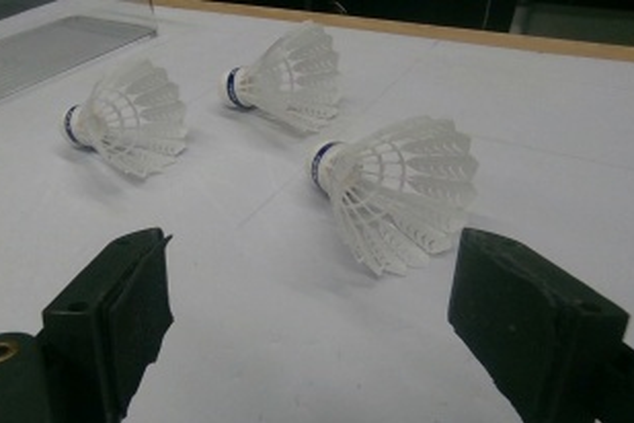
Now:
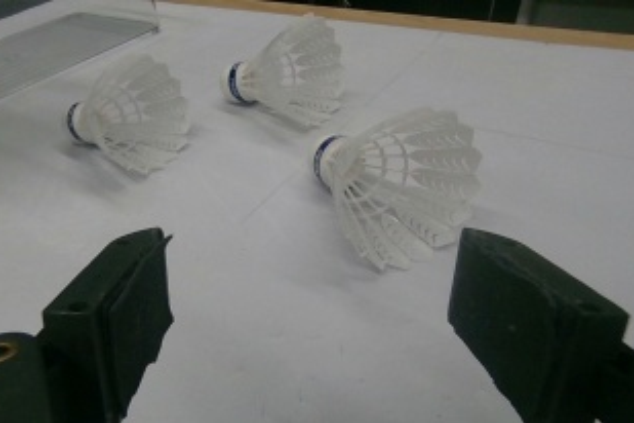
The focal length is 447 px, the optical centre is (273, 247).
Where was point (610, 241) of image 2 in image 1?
[603, 249]
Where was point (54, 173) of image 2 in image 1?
[51, 176]
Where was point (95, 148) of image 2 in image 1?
[93, 152]
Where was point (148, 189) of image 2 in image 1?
[146, 193]
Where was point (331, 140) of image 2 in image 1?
[329, 146]
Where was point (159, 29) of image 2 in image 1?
[156, 33]
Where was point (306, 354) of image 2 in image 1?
[304, 359]
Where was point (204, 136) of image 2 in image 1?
[201, 141]
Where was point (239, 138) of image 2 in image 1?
[236, 143]
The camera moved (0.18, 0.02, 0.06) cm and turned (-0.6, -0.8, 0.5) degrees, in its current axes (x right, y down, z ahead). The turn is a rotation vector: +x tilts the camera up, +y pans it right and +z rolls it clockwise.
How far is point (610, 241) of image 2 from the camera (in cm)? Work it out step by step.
Match in image 1: (603, 249)
Lens distortion: small
Corrected for the turn = (603, 249) rotated by (0.6, 0.8, -0.5) degrees = (613, 241)
Parallax in x = 613 - 610 = 3 px, too small to triangulate
Depth: about 18.6 cm
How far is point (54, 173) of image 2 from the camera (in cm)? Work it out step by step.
Match in image 1: (51, 176)
Lens distortion: small
Corrected for the turn = (51, 176) rotated by (0.6, 0.8, -0.5) degrees = (58, 174)
Parallax in x = 58 - 54 = 4 px, too small to triangulate
Depth: about 26.6 cm
